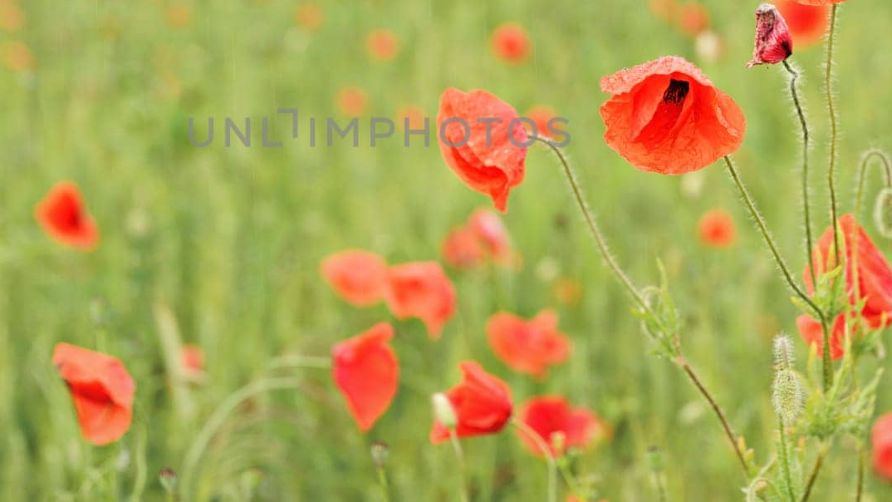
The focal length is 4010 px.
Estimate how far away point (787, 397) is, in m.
1.93
